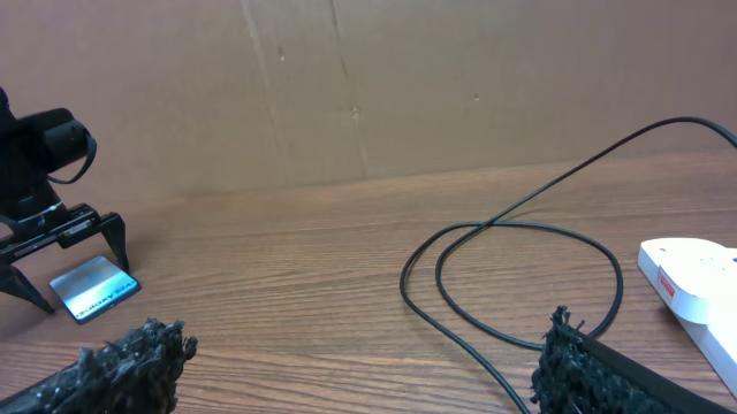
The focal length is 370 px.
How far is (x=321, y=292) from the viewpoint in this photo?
403 mm

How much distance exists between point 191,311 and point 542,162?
0.533 meters

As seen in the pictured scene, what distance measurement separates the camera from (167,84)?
65.5 centimetres

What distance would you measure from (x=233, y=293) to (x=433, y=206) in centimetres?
28.4

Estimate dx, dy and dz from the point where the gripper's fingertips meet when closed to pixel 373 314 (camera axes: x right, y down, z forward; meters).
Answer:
(0.008, 0.070, 0.264)

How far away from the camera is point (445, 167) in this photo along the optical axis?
0.619 m

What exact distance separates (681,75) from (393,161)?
16.17 inches

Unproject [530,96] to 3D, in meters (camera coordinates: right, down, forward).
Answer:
(0.240, -0.160, 0.542)

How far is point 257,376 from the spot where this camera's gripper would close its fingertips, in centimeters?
26.8

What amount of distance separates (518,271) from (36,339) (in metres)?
0.539

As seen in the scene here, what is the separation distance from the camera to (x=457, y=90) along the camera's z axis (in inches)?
22.03

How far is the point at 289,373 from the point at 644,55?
57.9 centimetres

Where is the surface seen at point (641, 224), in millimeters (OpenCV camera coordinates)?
(300, 21, 401)

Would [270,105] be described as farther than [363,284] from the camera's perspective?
Yes

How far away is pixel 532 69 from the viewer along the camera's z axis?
0.526 metres

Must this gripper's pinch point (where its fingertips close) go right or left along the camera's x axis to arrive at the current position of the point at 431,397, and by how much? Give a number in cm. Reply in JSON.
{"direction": "right", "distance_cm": 4.9}

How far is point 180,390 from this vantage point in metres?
0.321

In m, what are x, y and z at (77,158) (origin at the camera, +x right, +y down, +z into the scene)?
(-0.370, -0.061, 0.476)

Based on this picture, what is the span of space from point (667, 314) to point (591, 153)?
32.7cm

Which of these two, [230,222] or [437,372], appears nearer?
[437,372]

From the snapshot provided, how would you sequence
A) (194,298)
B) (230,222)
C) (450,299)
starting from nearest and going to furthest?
(450,299) < (194,298) < (230,222)

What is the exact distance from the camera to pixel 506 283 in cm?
36.2

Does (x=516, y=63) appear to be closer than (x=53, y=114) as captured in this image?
No

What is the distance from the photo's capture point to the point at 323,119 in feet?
2.052

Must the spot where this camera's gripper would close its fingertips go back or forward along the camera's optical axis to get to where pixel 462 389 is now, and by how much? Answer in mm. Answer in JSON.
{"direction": "forward", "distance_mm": 178}

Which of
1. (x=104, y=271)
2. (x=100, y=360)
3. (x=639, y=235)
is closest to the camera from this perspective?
(x=100, y=360)

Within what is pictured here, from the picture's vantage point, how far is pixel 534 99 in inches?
21.38
